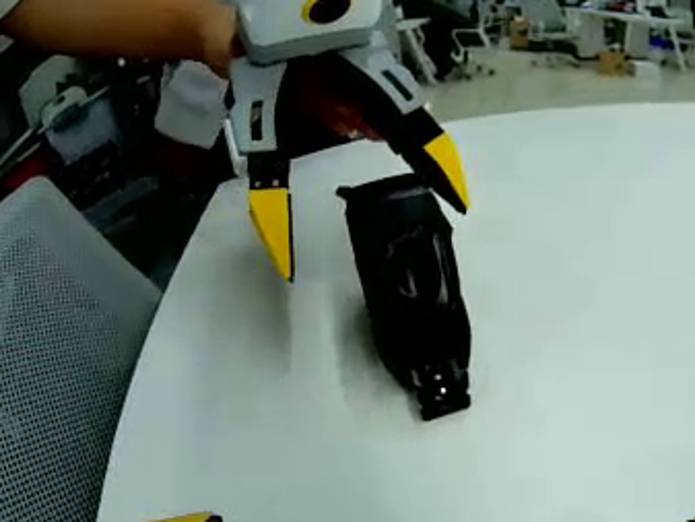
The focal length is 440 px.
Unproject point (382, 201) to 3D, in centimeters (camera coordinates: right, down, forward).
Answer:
(1.7, -3.0, 21.9)

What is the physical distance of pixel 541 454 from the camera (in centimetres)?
15.7

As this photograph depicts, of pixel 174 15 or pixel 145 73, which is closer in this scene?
pixel 174 15

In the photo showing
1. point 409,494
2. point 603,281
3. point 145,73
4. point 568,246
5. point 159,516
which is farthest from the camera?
point 145,73

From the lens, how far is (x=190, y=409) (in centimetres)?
24.9

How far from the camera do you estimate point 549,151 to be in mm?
437

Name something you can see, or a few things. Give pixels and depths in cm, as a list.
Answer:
- blade hook (444, 393): 19.7 cm

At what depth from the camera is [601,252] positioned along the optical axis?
0.264m

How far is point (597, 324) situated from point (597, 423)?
0.229ft

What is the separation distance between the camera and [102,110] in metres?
1.163

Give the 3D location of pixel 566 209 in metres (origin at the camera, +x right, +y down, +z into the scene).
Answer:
(0.176, -0.046, 0.324)

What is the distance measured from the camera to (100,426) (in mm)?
269

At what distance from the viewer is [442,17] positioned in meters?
3.890

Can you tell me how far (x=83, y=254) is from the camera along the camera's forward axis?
325 millimetres

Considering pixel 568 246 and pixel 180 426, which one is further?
pixel 568 246

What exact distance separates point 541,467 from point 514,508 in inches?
0.88

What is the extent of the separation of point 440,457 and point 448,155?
17.1cm

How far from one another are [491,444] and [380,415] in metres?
0.059
